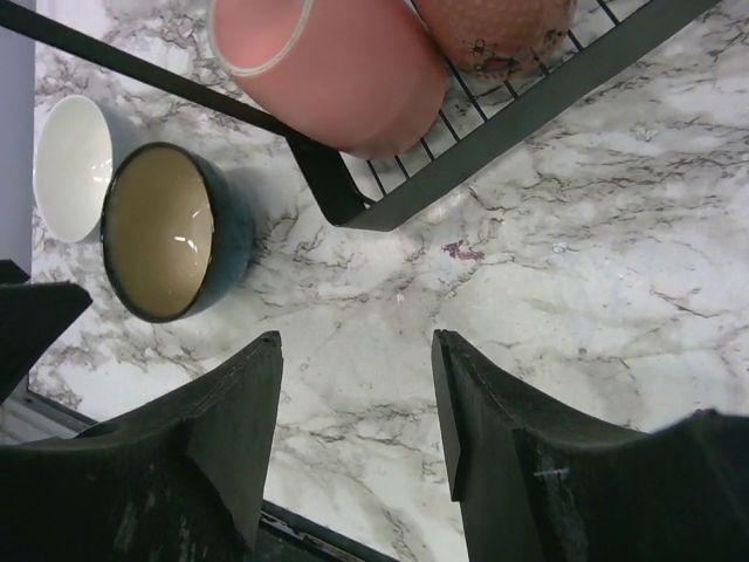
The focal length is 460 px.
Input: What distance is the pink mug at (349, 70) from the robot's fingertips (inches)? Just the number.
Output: 4.6
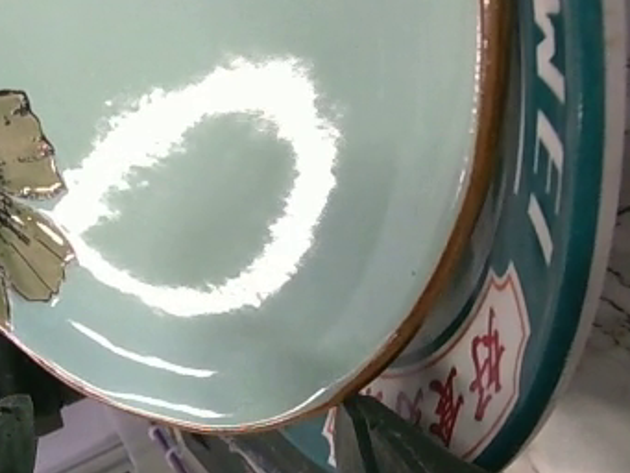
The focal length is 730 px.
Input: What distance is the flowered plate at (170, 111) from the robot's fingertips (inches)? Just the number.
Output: 2.5
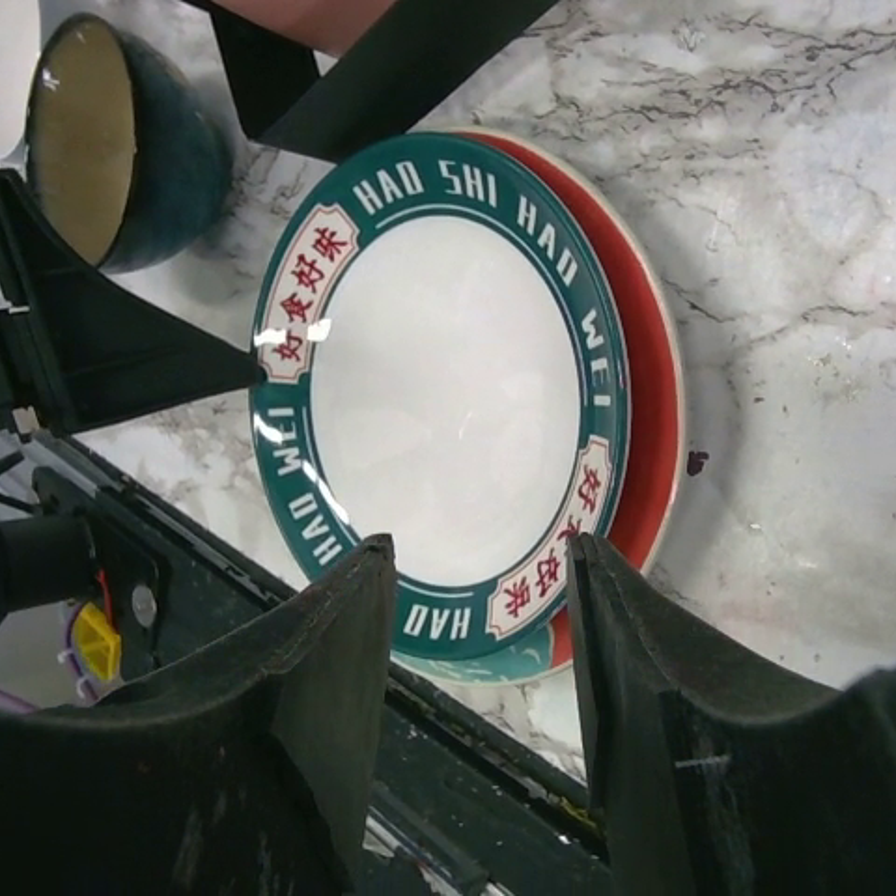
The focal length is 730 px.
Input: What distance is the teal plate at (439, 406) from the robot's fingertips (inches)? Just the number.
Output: 6.2
